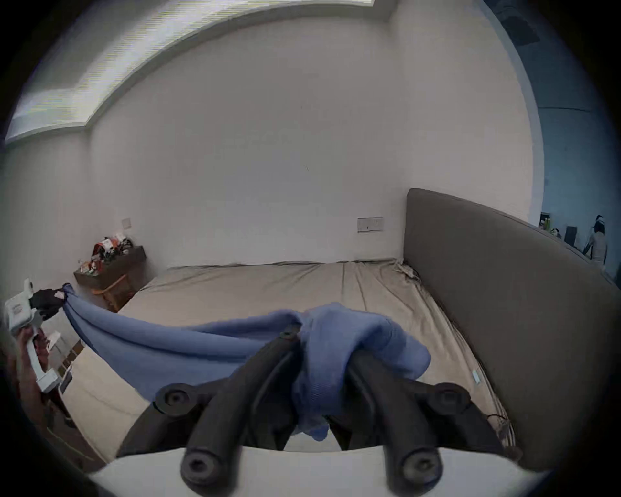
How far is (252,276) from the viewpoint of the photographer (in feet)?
3.780

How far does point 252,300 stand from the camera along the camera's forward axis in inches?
36.71

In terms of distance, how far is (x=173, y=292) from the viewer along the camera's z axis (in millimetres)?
996

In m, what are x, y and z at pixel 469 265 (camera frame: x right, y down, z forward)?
(0.599, 0.061, 0.520)

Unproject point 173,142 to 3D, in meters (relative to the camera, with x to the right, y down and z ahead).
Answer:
(-0.990, -0.773, 0.940)

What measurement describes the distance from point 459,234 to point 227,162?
4.284 ft

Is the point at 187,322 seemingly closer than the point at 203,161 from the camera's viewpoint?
Yes

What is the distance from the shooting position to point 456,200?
59.4 centimetres

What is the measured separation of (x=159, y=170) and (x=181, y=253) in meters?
0.703

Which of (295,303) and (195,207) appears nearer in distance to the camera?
(295,303)

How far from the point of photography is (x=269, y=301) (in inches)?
36.08

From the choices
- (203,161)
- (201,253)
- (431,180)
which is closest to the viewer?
(431,180)

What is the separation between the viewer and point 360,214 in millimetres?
1131

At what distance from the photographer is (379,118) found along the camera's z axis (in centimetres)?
88.3

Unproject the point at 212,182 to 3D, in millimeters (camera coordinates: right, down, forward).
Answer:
(-650, -447, 1068)

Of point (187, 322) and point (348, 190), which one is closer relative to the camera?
point (187, 322)

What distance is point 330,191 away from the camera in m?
1.083

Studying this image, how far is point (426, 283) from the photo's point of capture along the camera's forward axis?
33.79 inches

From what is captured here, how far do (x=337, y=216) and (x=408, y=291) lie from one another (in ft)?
2.034

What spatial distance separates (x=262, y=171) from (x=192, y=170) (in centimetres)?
52.7

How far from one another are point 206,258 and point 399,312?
1359mm

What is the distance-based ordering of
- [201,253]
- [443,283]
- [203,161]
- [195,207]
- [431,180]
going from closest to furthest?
[443,283], [431,180], [203,161], [195,207], [201,253]

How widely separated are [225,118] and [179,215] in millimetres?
782
